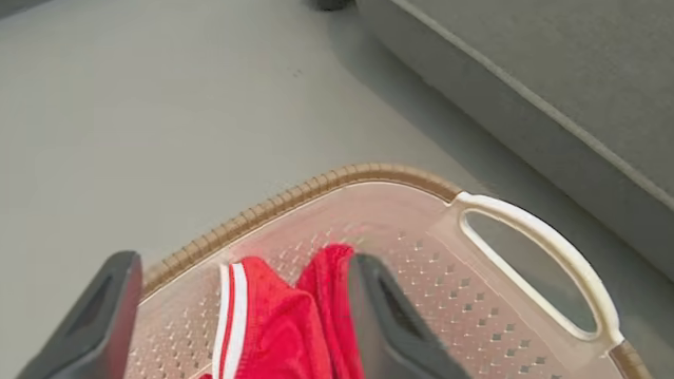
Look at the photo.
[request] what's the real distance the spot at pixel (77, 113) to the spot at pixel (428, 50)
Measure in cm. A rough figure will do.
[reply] 34 cm
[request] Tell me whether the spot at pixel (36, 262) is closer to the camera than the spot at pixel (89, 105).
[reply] Yes
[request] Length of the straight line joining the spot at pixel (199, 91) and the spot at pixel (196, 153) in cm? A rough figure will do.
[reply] 9 cm
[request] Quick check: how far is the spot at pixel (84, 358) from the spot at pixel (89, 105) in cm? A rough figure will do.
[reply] 49 cm
